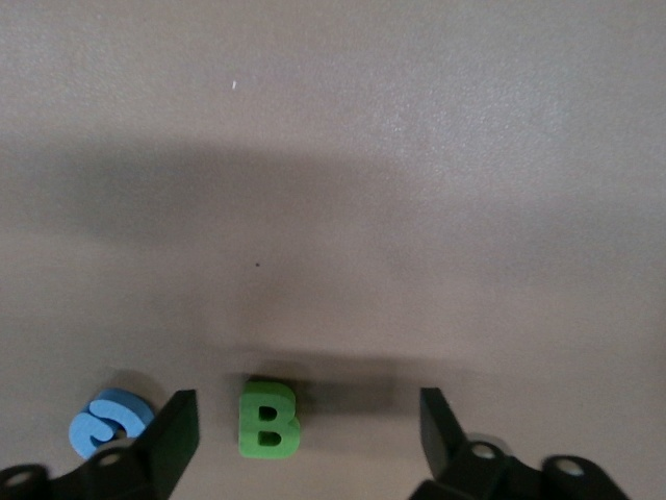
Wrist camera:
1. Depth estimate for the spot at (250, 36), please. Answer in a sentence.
I'd estimate 0.14 m.
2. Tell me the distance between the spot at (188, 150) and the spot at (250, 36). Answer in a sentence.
It's about 0.04 m.
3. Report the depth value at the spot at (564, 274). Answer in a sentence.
The spot at (564, 274) sits about 0.16 m away.
